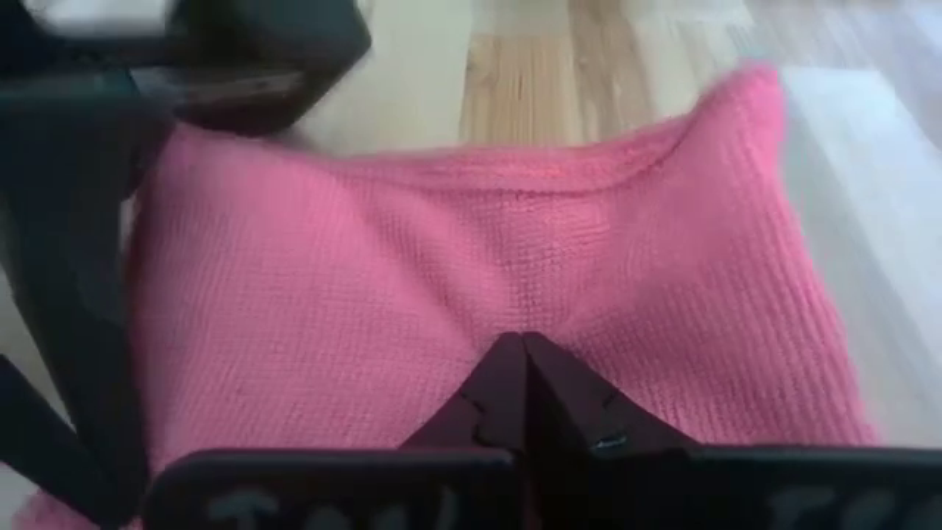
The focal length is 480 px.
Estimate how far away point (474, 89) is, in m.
0.183
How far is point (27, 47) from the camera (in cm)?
8.6
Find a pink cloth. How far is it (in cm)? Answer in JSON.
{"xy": [334, 274], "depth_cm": 11.5}
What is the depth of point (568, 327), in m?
0.115
